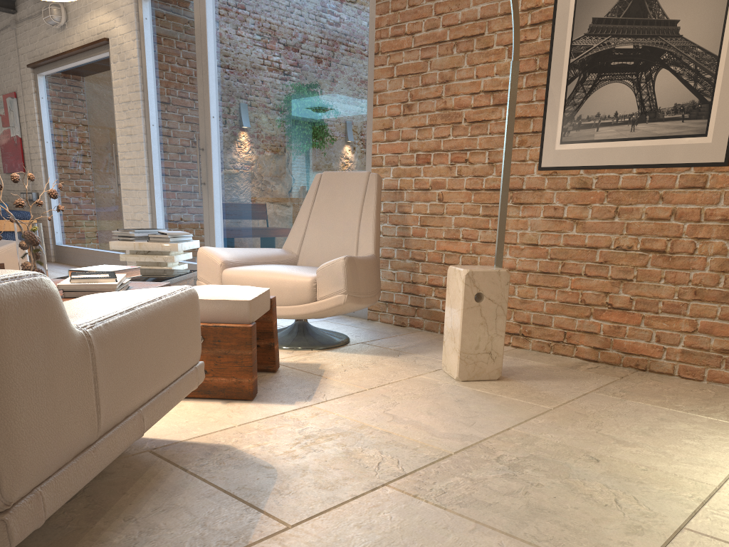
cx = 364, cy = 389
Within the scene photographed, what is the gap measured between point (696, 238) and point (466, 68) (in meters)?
1.61

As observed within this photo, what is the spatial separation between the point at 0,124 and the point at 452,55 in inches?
287

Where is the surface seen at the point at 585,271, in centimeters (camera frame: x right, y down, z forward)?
(117, -62, 328)

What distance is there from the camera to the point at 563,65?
10.3ft

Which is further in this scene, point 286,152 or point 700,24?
point 286,152

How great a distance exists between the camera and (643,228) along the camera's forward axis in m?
3.05

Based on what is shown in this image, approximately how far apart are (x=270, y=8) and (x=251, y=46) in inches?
13.0

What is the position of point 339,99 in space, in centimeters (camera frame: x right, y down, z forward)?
(-17, -203, 434)

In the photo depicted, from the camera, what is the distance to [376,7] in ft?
12.7

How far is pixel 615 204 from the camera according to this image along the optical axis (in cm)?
312

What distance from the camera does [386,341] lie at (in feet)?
12.3

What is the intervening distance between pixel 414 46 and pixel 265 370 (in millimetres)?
2259

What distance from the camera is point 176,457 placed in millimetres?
1951

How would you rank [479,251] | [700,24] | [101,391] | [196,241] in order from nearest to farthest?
[101,391], [700,24], [479,251], [196,241]

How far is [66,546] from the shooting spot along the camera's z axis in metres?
1.43

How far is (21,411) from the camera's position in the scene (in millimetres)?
1042

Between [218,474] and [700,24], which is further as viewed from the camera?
[700,24]

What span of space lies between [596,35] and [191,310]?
2.48 m

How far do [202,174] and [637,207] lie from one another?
384cm

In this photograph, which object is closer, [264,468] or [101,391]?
[101,391]

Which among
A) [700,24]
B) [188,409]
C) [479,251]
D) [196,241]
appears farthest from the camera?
[196,241]

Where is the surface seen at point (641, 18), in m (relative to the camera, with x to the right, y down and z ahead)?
(1.28, -1.71, 2.87)

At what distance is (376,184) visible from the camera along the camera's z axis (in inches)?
149
